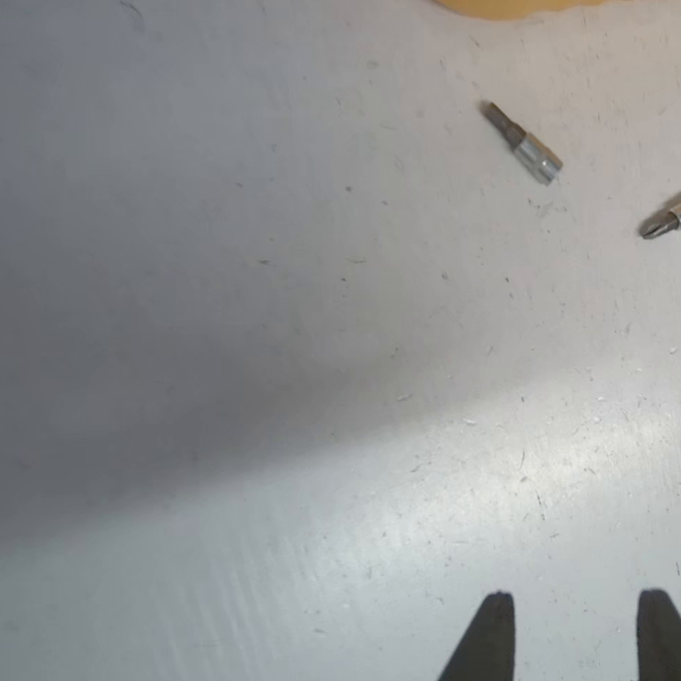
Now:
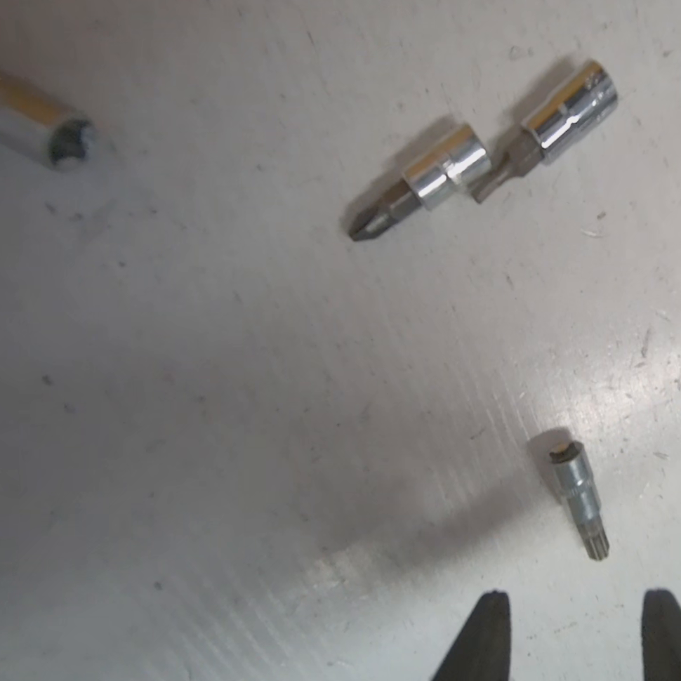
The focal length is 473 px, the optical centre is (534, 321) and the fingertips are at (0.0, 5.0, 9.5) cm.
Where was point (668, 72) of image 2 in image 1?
out of view
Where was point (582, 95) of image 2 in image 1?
out of view
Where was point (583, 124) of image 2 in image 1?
out of view
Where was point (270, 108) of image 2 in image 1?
[618, 172]
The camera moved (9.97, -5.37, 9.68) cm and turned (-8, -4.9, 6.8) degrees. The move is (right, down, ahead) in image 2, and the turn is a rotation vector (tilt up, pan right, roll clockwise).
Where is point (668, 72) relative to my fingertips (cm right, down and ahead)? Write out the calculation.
Match in image 1: out of view, so can't triangulate
Depth ≈ 12.0 cm
Right of the camera ≈ 3.4 cm
Down from the camera ≈ -5.9 cm
Offset = (right, down, depth) - fingertips = (3.4, -5.9, 12.0) - (0.0, 5.0, 9.5) = (3.4, -10.9, 2.5) cm
Between the fingers? no
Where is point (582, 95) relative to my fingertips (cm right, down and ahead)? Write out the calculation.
Match in image 1: out of view, so can't triangulate
Depth ≈ 10.8 cm
Right of the camera ≈ 1.1 cm
Down from the camera ≈ -4.8 cm
Offset = (right, down, depth) - fingertips = (1.1, -4.8, 10.8) - (0.0, 5.0, 9.5) = (1.1, -9.8, 1.3) cm
Between the fingers? no
